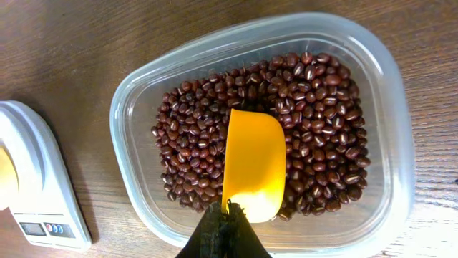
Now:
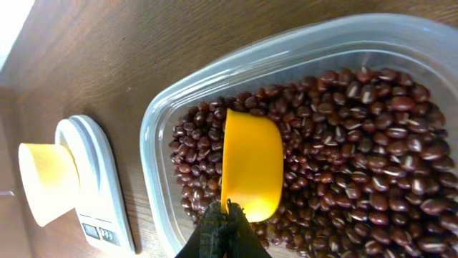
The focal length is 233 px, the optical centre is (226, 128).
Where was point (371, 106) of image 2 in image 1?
[312, 82]
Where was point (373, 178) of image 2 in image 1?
[315, 137]
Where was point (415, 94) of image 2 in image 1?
[341, 72]
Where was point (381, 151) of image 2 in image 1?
[320, 116]
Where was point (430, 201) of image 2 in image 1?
[350, 149]
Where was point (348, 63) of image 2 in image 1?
[295, 48]
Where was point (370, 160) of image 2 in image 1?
[312, 124]
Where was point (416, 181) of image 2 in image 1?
[342, 136]
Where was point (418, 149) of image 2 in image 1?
[343, 112]
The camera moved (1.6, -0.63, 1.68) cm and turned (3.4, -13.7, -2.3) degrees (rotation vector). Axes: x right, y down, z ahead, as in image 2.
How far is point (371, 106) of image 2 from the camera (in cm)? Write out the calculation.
Same point in image 1: (312, 82)
Lens distortion: small
Without the rotation = (312, 82) rotated by (-3.4, 13.7, 2.3) degrees = (383, 96)
Shift in x = 383 - 371 = 12 px
Pixels from centre = 383 - 226 = 157 px
Depth = (focal length * move right - pixels from centre * move ahead) / shift = (233 * 1.6 - 157 * 1.68) / 12 = (372.8 - 263.76) / 12 = 109.04 / 12 = 9.1 cm
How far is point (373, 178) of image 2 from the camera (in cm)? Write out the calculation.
Same point in image 1: (315, 137)
Lens distortion: small
Without the rotation = (315, 137) rotated by (-3.4, 13.7, 2.3) degrees = (387, 158)
Shift in y = 158 - 178 = -20 px
Pixels from centre = 158 - 128 = 30 px
Depth = (focal length * move down - pixels from centre * move ahead) / shift = (233 * (-0.63) - 30 * 1.68) / (-20) = (-146.79 - 50.4) / (-20) = -197.19 / (-20) = 9.9 cm
